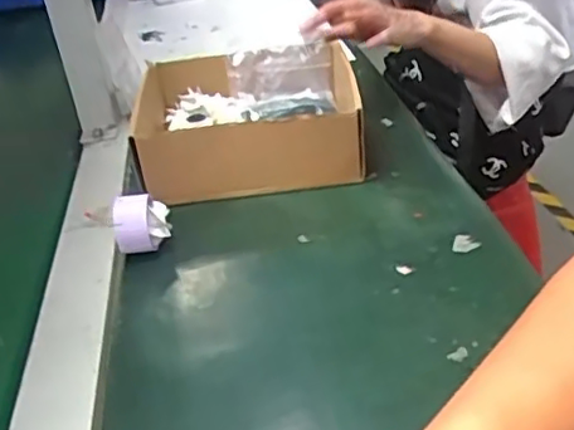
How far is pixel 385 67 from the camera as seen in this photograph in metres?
1.18

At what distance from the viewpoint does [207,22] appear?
3.544 feet

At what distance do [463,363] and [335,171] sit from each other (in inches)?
9.55

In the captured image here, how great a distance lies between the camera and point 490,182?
3.640 ft

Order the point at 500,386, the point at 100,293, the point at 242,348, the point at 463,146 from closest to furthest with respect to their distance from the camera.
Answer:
the point at 500,386 → the point at 242,348 → the point at 100,293 → the point at 463,146

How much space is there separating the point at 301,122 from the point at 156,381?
0.840ft

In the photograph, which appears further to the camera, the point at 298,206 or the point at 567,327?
the point at 298,206

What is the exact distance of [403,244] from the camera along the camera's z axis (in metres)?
0.55

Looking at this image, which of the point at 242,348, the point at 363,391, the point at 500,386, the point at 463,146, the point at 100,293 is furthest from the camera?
the point at 463,146

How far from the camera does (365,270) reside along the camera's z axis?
52.7 centimetres

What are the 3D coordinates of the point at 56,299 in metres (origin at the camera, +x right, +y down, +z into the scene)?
(-0.169, 0.062, 0.527)

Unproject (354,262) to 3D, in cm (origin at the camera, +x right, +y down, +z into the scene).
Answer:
(5.0, 3.5, 53.7)

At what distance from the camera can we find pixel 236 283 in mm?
535

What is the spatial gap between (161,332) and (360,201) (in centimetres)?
21.2

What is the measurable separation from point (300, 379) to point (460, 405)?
12.3 cm

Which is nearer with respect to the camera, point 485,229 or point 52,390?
point 52,390

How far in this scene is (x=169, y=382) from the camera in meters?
0.45

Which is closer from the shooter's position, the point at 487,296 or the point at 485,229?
the point at 487,296

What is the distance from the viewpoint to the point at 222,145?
0.61m

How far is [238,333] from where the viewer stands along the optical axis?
48.9 cm

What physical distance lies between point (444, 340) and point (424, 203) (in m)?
0.16

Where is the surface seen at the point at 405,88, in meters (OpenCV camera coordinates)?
(0.196, -0.209, 1.189)

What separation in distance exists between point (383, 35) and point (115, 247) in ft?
1.17
